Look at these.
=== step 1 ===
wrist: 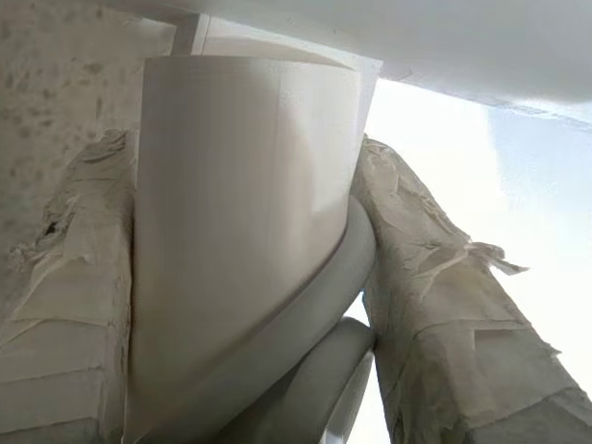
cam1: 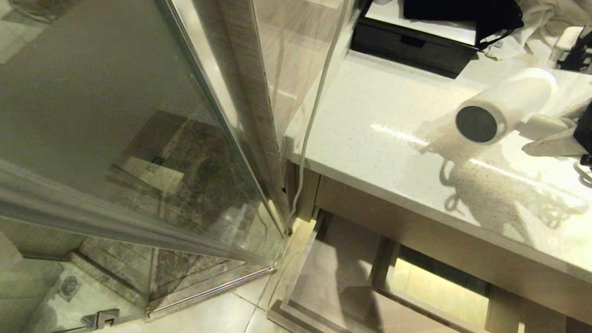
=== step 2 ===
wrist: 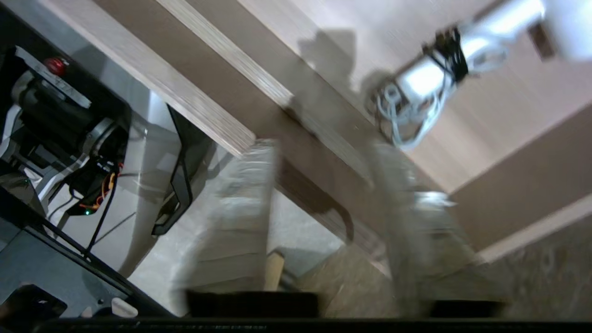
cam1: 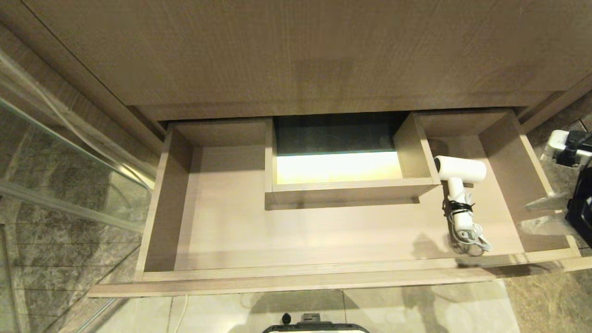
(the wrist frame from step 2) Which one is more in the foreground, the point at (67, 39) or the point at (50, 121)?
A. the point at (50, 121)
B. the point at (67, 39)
B
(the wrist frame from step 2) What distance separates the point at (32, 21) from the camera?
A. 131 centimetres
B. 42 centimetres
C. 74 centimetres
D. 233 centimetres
B
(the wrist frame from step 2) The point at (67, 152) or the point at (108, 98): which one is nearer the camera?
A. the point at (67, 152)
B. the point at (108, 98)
B
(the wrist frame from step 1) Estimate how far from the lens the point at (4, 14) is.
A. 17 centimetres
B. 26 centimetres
A
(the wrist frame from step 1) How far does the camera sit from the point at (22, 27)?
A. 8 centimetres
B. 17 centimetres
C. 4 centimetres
B
